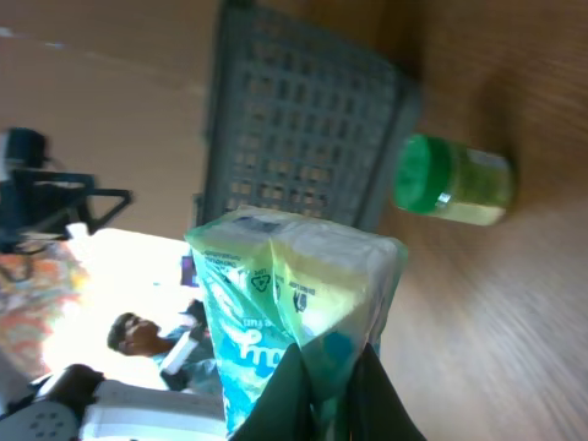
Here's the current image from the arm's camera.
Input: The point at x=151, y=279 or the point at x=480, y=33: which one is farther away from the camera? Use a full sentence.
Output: Between the point at x=151, y=279 and the point at x=480, y=33, the greater distance from the camera belongs to the point at x=151, y=279.
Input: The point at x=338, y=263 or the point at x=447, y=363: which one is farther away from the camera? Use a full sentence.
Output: Between the point at x=338, y=263 and the point at x=447, y=363, the greater distance from the camera belongs to the point at x=447, y=363.
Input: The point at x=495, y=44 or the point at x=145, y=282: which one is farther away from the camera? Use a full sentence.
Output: Between the point at x=495, y=44 and the point at x=145, y=282, the greater distance from the camera belongs to the point at x=145, y=282.
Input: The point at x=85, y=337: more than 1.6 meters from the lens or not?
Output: yep
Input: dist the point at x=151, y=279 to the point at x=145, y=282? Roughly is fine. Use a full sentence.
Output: The distance from the point at x=151, y=279 to the point at x=145, y=282 is 0.05 meters.
